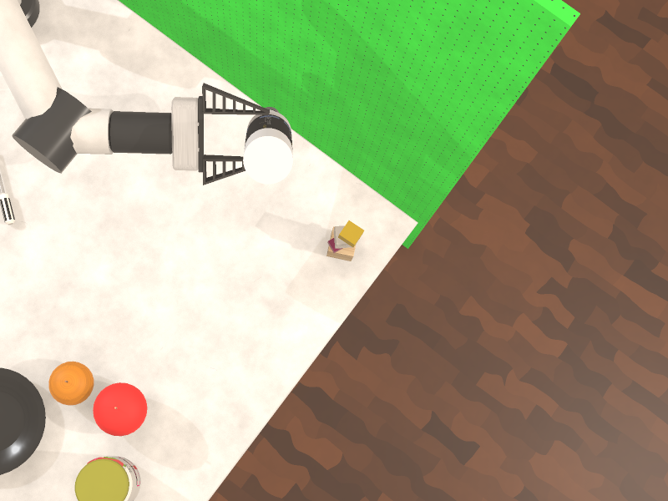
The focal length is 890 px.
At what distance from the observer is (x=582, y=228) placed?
6.974 ft

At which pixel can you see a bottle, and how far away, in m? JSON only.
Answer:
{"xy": [268, 148], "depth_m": 1.066}

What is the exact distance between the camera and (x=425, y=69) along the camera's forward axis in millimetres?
1295

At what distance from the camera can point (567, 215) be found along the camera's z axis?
83.84 inches

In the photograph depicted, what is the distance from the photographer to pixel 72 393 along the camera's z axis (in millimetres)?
1261

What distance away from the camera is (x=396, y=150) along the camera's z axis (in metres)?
1.624

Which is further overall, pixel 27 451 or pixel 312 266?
pixel 312 266

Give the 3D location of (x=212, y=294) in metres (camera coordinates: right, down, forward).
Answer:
(-0.186, 0.067, 1.363)

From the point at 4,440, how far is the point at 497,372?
3.705ft

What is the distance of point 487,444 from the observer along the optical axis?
1.995m

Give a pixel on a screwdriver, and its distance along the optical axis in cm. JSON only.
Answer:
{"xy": [6, 205], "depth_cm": 135.2}

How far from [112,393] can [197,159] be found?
1.179 ft

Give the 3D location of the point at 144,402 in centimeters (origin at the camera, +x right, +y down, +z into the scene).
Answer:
(-27.2, 21.7, 127.4)

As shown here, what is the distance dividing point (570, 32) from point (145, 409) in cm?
150.9

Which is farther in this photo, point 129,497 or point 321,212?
point 321,212

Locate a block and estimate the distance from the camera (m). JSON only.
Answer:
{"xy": [351, 234], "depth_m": 1.301}

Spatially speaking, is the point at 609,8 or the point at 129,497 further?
the point at 609,8

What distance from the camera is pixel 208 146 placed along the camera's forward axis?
1.414 meters

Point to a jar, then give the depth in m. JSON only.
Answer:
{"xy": [108, 480], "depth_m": 1.183}

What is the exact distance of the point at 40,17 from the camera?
1.439 meters

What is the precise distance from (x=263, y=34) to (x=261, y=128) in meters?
0.527
